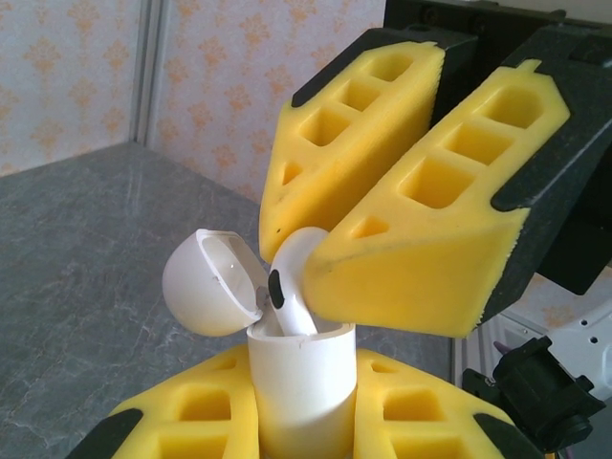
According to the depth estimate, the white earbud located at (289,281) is 7.3 centimetres from the camera.
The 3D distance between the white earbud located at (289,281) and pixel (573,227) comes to 8.5 centimetres.
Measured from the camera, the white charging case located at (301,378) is 6.5 centimetres away.
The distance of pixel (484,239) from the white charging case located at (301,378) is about 3.9 centimetres.
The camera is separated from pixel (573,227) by 10.4 centimetres.
